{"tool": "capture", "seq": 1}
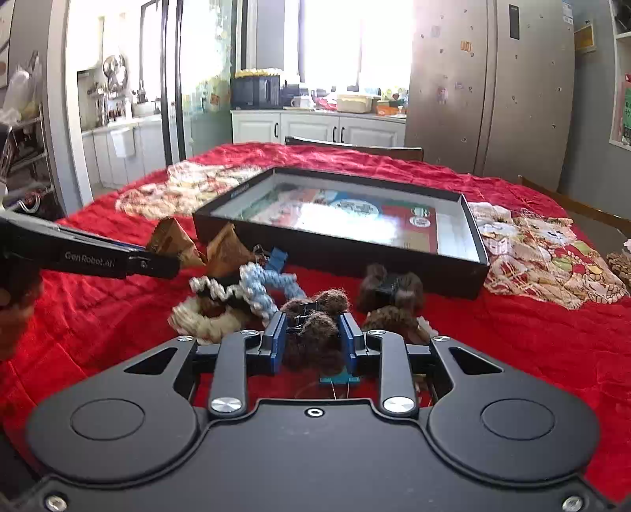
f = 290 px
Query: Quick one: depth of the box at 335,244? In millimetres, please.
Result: 278 mm
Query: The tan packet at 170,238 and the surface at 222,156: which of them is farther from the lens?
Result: the surface at 222,156
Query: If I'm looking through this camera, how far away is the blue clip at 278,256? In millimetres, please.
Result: 295 mm
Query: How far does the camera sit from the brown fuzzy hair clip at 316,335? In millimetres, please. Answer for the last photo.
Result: 123 mm
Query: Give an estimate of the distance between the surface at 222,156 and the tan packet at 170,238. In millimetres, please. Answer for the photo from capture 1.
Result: 554 mm
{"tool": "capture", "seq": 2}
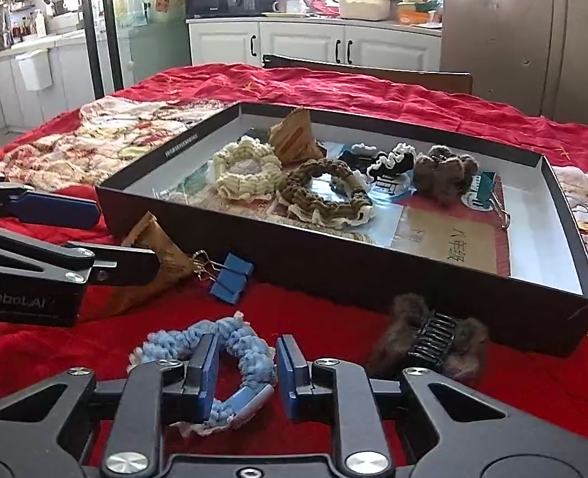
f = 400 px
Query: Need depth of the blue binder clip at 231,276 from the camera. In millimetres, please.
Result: 231 mm
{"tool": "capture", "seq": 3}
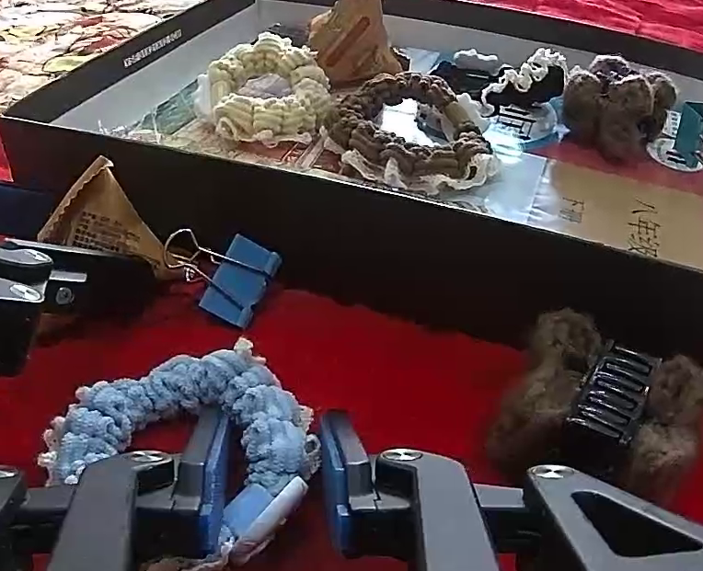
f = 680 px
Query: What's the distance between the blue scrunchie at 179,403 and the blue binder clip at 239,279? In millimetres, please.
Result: 67 mm
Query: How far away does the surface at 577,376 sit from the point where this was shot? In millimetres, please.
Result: 162 mm
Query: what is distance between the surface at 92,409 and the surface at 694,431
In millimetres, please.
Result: 139 mm
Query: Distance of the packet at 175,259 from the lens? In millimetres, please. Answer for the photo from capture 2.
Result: 231 mm
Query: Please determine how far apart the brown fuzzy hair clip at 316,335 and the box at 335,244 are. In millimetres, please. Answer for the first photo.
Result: 161 mm
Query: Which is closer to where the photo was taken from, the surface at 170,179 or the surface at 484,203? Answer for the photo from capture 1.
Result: the surface at 484,203
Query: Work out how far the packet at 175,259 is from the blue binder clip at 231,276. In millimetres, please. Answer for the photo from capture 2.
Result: 34 mm
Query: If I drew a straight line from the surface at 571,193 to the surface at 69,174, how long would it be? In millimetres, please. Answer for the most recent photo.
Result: 195 mm
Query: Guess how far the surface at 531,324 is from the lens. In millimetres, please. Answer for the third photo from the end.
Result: 218 mm
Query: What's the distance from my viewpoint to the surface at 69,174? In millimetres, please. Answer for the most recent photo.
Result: 236 mm
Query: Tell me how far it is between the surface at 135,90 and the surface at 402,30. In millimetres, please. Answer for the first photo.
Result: 3271 mm
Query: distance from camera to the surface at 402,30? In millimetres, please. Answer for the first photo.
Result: 1758 mm
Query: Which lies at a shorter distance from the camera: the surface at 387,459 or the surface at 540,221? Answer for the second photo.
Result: the surface at 387,459
